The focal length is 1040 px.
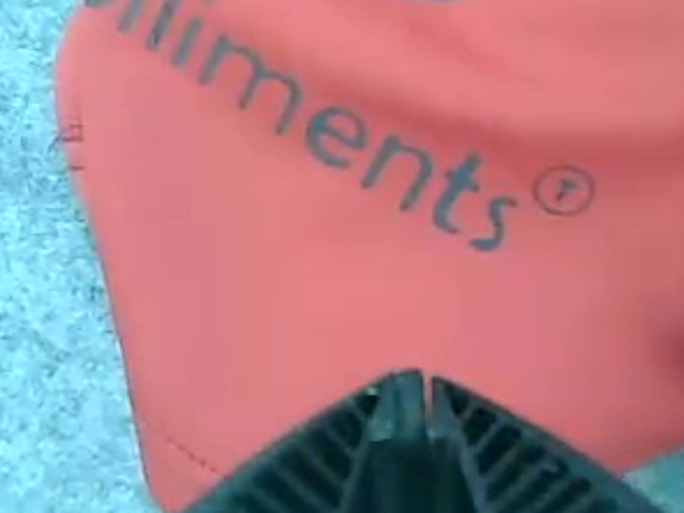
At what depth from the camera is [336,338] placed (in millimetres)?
193

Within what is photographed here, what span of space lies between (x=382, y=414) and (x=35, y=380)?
11.9 cm

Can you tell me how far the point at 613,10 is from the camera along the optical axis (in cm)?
17.4

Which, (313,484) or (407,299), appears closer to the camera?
(313,484)

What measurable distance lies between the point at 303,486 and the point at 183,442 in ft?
0.30

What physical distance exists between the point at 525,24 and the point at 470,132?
2.1cm

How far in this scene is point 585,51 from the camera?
0.575 ft

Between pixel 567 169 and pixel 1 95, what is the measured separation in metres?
0.12

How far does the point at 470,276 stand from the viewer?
19.0 cm

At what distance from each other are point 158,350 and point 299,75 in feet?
0.18

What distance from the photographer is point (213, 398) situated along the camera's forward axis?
196 mm

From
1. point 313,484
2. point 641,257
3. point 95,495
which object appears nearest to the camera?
point 313,484

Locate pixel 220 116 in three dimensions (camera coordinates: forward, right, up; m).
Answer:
(0.196, -0.022, 0.026)

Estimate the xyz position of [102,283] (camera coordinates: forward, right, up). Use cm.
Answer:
(22.2, -4.8, -0.5)

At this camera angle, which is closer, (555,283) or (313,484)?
(313,484)

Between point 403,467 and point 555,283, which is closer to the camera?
point 403,467

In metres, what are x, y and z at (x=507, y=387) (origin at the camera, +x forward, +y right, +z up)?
(0.187, 0.030, -0.024)

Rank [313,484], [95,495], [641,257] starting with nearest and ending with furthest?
[313,484], [641,257], [95,495]

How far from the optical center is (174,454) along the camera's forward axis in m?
0.20

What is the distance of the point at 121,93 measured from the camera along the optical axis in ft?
0.66

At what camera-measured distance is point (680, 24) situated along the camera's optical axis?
0.17m

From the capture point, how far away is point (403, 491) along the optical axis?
4.78 inches

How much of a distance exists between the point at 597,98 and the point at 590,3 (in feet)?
0.06
